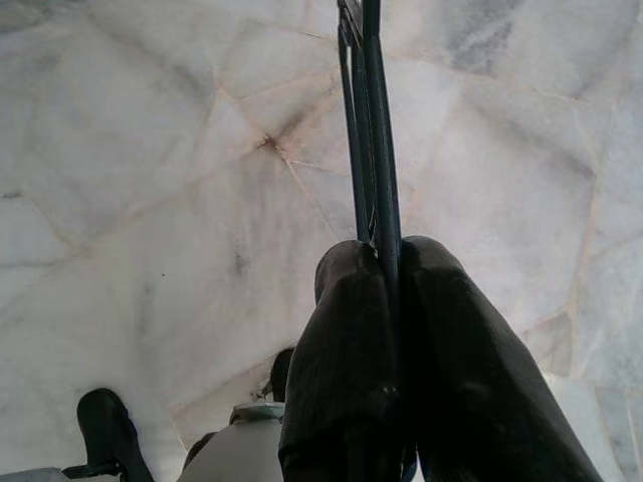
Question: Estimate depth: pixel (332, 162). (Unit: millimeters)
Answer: 704 mm

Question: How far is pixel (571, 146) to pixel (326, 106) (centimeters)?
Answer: 43.2 cm

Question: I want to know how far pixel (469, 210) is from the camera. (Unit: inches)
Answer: 27.0 in

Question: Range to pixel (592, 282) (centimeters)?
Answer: 66.8 cm

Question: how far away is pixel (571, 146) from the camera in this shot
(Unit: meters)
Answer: 0.701 m

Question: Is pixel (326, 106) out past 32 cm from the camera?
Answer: yes

